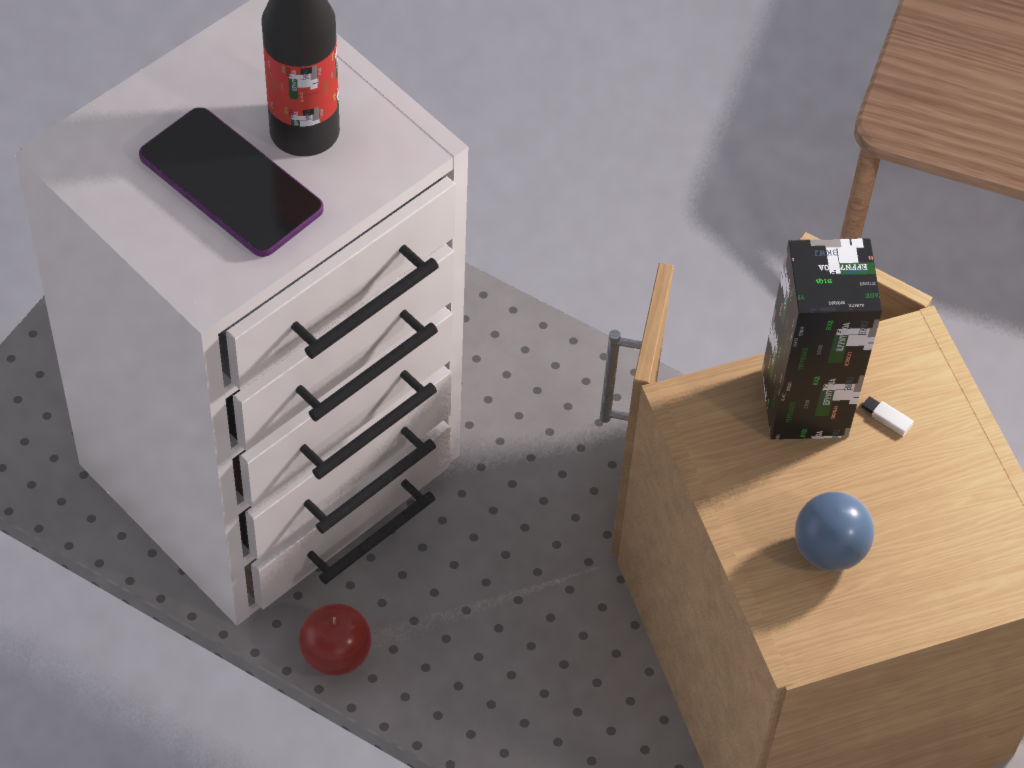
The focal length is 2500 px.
From where the picture was taken, the phone at pixel (231, 181) is about 2.10 meters away.
Seen from the camera, the box at pixel (820, 337) lies at a depth of 2.06 meters.
The USB stick at pixel (888, 415) is at a depth of 2.20 meters.
